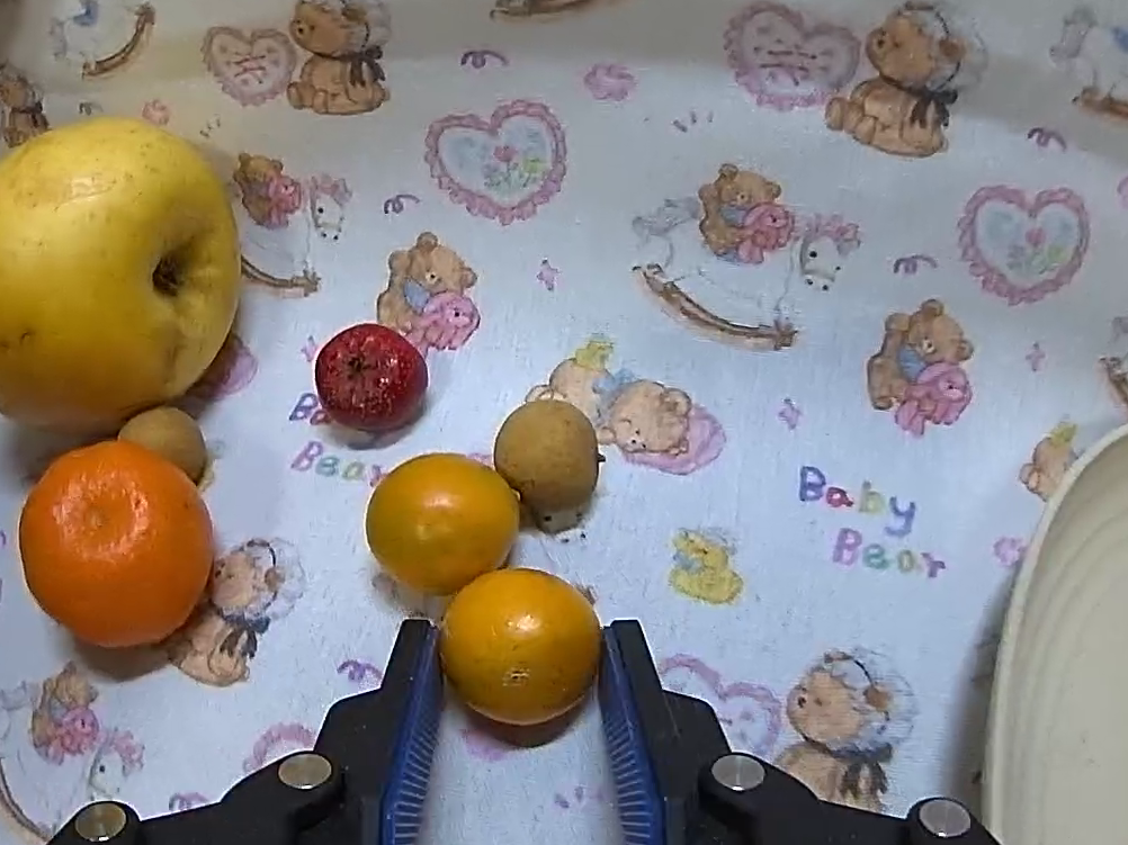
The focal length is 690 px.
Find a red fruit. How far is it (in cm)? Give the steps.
Pixel: (366, 370)
Endpoints: (315, 377), (427, 377)
Apparent size = 427 - 315 = 112 px
Physical size ≈ 2.8 cm
Depth = focal length × physical size / apparent size = 690 × 2.8 / 112 = 17.2 cm
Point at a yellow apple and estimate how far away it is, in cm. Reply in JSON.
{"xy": [91, 259], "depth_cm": 12.7}
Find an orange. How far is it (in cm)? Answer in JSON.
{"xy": [116, 533], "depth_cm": 12.2}
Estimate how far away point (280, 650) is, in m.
0.139
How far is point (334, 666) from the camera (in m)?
0.136
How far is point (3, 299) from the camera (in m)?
0.123
